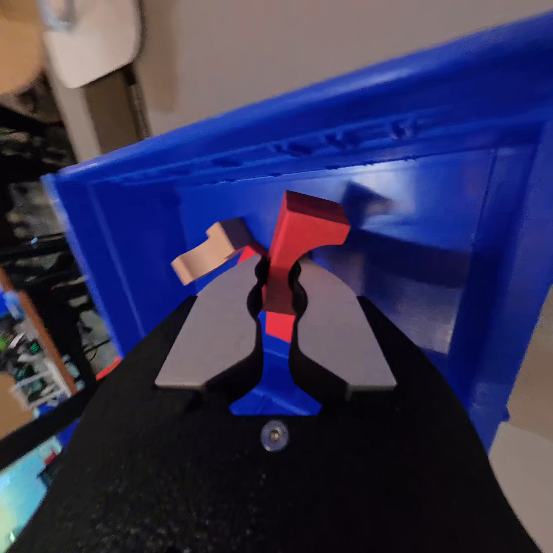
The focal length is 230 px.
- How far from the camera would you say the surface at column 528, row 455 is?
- ~16.4 centimetres.
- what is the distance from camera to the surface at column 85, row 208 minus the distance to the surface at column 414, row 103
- ~12.8 centimetres.
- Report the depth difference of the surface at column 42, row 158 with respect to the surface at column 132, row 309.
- ~125.6 centimetres.
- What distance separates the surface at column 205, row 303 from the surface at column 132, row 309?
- ~19.2 centimetres.
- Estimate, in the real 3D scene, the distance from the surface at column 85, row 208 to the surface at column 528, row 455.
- ~38.6 centimetres.
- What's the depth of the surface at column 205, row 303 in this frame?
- ~9.0 centimetres.
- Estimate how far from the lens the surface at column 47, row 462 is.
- ~389.4 centimetres.
